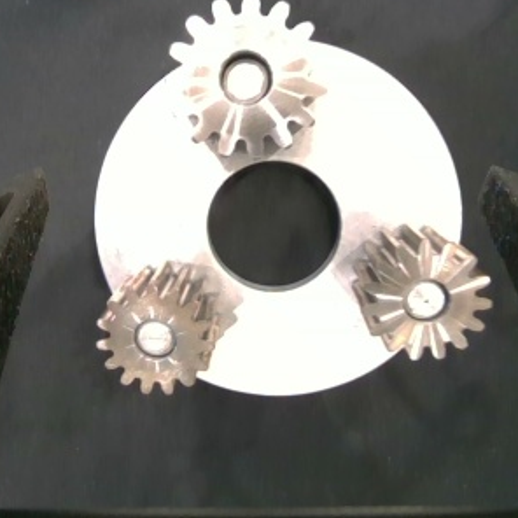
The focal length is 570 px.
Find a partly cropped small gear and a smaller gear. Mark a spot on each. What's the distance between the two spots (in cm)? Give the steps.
Partly cropped small gear: at (420, 279), depth ≈ 18.2 cm
Smaller gear: at (160, 322), depth ≈ 19.4 cm
Gap across the image ≈ 8.6 cm
Depth gap = 19.4 - 18.2 = 1.2 cm
Distance = √(gap across the image² + depth gap²) = √(8.6² + 1.2²) = 8.7 cm
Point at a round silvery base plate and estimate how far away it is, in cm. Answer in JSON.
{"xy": [296, 349], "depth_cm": 21.9}
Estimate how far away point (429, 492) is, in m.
0.236
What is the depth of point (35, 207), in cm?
11.6
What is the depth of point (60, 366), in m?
0.240
